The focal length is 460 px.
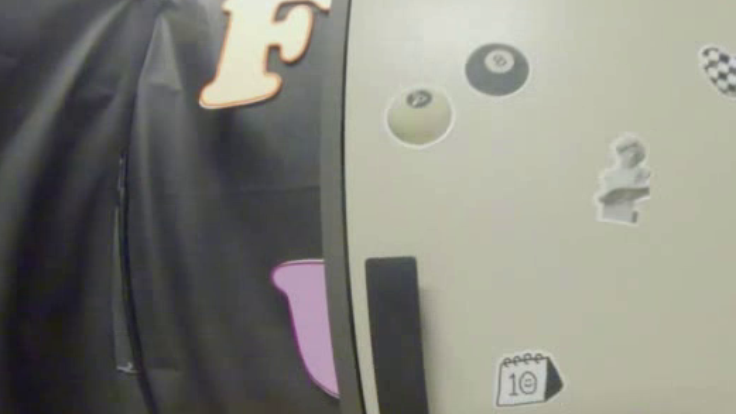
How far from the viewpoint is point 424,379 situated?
0.829 feet

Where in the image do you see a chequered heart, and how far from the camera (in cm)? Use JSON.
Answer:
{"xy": [728, 71], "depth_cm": 23.3}

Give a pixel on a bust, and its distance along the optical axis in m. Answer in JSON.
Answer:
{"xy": [623, 180], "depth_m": 0.246}

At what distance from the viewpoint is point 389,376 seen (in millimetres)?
259

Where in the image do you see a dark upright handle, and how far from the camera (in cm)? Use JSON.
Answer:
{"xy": [399, 361], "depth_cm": 25.9}

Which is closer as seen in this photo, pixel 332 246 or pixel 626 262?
pixel 626 262

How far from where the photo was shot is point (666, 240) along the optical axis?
233 mm

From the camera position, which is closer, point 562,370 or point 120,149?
point 562,370

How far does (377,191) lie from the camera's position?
11.44 inches

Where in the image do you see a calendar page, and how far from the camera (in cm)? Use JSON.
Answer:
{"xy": [527, 380], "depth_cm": 24.8}

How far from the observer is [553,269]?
25.2 centimetres

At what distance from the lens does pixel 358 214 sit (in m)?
0.292

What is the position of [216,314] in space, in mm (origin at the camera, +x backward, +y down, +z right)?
(-805, 212, -288)

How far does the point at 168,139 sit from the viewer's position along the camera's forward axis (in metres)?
0.879

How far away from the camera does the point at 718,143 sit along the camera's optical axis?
230 millimetres

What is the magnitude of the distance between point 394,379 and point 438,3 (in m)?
0.289

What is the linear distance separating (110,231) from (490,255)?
83.0 cm

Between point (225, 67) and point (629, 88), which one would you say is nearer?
point (629, 88)

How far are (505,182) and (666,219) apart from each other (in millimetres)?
103

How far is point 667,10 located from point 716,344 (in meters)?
0.270

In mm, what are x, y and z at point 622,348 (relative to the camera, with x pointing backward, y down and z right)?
(-234, 97, 149)
